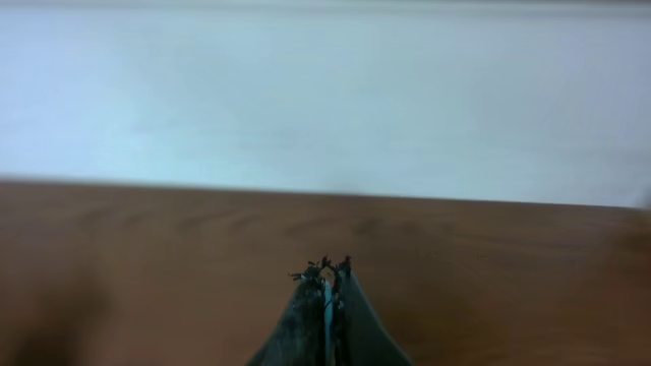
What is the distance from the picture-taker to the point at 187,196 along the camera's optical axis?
69.8 cm

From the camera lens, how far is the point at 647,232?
0.599m

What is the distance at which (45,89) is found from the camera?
1.861ft

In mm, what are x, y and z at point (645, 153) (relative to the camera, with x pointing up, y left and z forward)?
(51, -571, 579)

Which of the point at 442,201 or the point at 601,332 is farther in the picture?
the point at 442,201

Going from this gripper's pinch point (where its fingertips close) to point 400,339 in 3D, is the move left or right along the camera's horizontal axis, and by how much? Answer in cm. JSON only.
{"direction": "right", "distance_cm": 11.0}

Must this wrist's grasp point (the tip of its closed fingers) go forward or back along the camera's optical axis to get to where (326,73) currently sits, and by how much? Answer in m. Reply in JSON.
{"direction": "forward", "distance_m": 0.427}

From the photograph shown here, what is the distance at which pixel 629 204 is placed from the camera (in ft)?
2.148

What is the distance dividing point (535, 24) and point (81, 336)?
0.791 m

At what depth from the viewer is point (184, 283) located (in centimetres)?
54.1

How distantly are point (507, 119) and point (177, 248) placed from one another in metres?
0.620

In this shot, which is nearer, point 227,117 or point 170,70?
point 170,70

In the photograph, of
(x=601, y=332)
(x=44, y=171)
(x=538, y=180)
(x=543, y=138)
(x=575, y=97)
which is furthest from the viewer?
(x=44, y=171)

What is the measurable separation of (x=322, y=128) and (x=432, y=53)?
0.702 feet

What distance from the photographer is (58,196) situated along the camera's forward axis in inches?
27.85

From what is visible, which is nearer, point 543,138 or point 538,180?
point 543,138

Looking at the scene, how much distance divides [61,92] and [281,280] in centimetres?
50.1

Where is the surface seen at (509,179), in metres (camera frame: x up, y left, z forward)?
(0.004, -0.362, 0.637)

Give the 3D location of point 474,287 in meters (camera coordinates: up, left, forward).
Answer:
(-0.169, -0.243, 0.525)

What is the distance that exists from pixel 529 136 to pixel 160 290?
0.678m

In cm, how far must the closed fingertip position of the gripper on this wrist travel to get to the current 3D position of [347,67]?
47.2

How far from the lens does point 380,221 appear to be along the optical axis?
633 mm

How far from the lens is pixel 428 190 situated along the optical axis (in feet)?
2.186

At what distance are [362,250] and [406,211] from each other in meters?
0.132

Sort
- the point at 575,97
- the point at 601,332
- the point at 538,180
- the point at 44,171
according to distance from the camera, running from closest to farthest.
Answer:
1. the point at 601,332
2. the point at 575,97
3. the point at 538,180
4. the point at 44,171

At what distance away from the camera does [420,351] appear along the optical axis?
0.453 meters

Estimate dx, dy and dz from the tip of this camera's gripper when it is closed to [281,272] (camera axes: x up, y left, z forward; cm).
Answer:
(-11.8, 6.9, 45.7)
